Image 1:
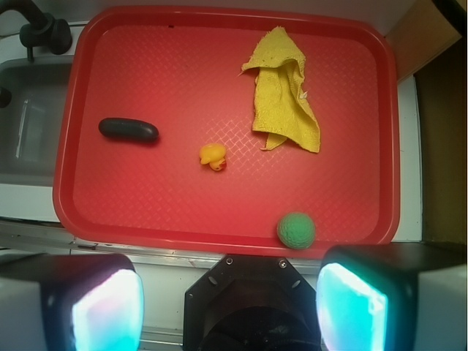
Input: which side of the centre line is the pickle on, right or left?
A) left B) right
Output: A) left
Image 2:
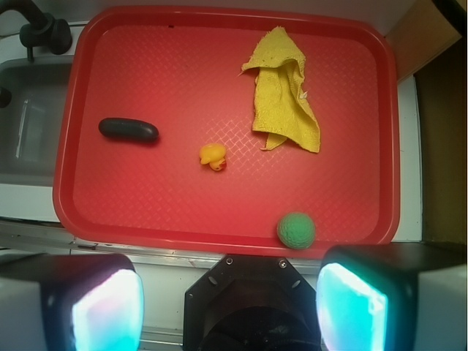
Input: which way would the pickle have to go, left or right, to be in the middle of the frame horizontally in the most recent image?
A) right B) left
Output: A) right
